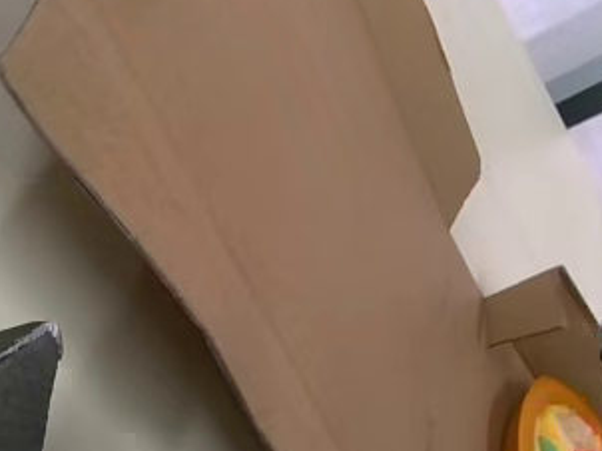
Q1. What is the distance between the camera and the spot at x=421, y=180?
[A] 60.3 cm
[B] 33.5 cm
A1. B

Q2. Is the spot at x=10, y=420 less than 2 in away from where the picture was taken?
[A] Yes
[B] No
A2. B

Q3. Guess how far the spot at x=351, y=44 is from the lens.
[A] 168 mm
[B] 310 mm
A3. B

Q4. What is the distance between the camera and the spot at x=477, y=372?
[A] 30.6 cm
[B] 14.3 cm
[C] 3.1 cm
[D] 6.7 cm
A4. A

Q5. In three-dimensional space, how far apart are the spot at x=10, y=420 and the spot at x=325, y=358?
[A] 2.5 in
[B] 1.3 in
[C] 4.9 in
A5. C

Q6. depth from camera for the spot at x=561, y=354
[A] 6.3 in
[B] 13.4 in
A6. B

